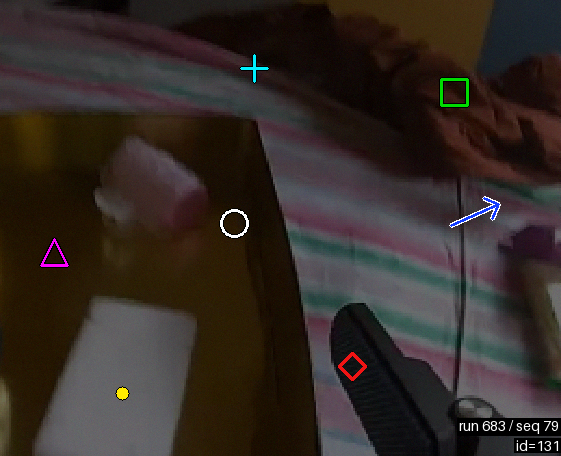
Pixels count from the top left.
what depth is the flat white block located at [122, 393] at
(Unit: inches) 8.3 inches.
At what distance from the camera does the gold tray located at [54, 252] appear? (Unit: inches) 11.4 inches.
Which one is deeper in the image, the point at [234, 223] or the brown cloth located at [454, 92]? The brown cloth located at [454, 92].
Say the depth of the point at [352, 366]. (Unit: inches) 4.4 inches.
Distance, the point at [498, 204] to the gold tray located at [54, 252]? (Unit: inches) 14.1 inches.
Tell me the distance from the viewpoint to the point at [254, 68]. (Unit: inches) 18.7 inches.
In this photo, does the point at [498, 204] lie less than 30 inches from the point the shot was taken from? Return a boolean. True
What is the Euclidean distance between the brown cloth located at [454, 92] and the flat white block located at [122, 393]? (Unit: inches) 14.1 inches.
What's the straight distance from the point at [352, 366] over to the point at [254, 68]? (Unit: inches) 16.2 inches.
